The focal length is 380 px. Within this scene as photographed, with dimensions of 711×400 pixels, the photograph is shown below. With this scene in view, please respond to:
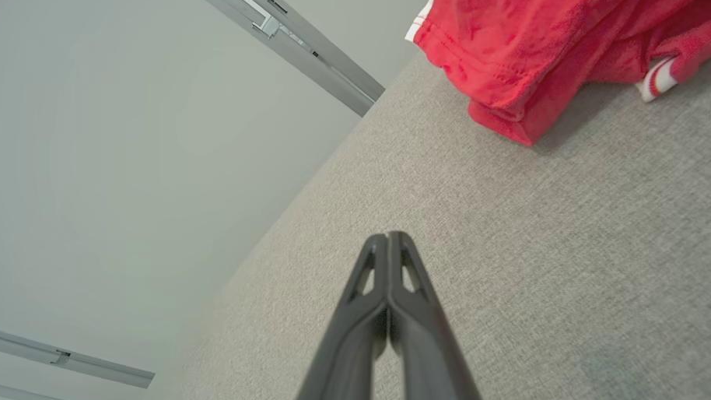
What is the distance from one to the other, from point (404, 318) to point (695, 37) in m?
0.157

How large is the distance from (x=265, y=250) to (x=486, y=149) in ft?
1.030

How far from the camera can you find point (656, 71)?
14.8cm

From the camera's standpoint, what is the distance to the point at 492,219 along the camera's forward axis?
0.629 ft

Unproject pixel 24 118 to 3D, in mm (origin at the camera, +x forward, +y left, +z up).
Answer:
(662, 557, 137)

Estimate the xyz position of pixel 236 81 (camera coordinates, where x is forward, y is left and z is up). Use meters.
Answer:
(0.695, 0.207, 0.208)

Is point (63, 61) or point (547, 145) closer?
point (547, 145)

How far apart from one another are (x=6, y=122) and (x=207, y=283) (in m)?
0.497

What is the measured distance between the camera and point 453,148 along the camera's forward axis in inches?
9.69

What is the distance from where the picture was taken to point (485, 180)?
0.210 metres

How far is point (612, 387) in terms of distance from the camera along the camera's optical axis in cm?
12.1

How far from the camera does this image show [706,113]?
136 millimetres

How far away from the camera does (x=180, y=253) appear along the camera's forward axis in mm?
884

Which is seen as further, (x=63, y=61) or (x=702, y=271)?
(x=63, y=61)

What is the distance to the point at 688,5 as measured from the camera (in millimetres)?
147

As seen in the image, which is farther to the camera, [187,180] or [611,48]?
[187,180]

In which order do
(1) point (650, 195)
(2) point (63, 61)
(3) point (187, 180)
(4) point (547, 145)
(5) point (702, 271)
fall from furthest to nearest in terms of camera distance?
(3) point (187, 180)
(2) point (63, 61)
(4) point (547, 145)
(1) point (650, 195)
(5) point (702, 271)

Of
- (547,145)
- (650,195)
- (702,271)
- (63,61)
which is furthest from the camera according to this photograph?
(63,61)

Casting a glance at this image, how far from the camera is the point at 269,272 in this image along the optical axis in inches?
15.74

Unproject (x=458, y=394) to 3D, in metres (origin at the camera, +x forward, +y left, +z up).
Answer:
(0.058, -0.016, -0.031)

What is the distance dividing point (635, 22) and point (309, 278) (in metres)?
0.261

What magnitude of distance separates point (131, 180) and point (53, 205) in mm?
161

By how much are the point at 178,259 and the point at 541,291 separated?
88.6 cm
